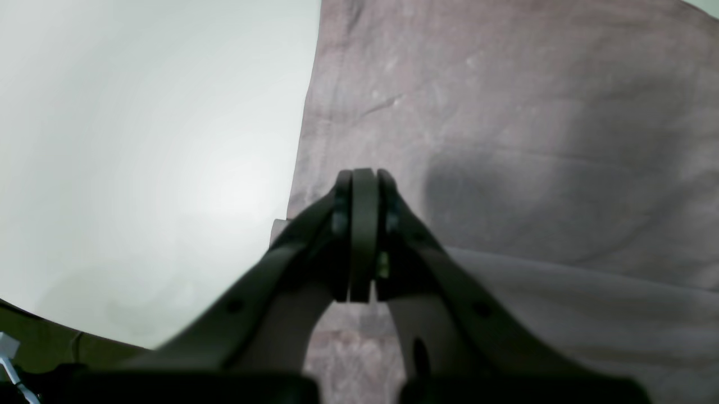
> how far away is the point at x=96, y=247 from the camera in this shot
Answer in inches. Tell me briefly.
8.4 inches.
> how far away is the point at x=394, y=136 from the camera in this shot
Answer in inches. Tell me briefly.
7.8 inches.
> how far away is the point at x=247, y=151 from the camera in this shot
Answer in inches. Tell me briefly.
7.9 inches.
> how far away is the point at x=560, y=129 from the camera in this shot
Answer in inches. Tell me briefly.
7.5 inches.
